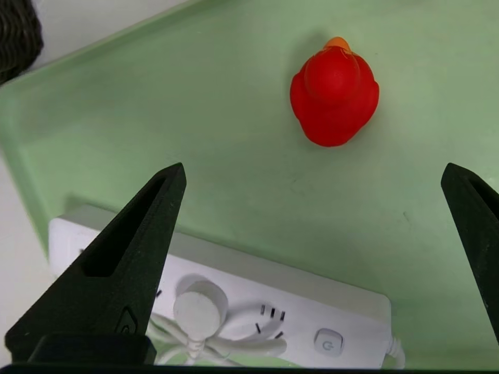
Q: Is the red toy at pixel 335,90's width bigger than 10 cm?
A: nope
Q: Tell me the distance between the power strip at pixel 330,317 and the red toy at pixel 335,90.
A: 12.6 cm
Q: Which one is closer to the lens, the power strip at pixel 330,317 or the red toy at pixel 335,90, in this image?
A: the red toy
